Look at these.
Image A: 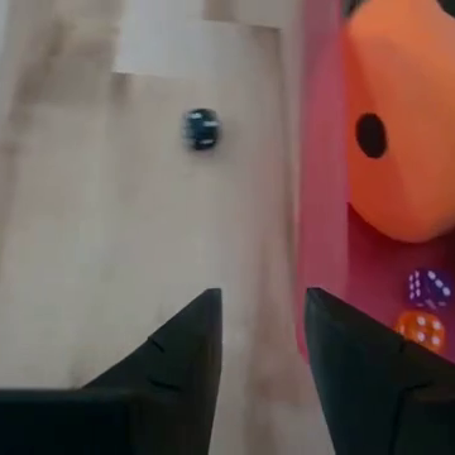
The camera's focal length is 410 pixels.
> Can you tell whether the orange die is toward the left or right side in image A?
right
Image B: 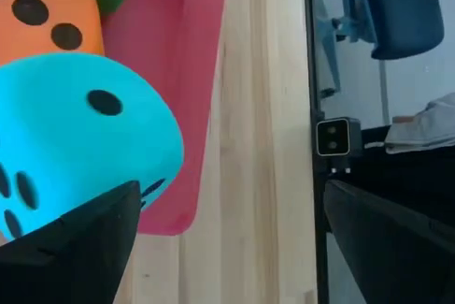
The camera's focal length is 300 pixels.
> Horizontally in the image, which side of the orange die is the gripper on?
right
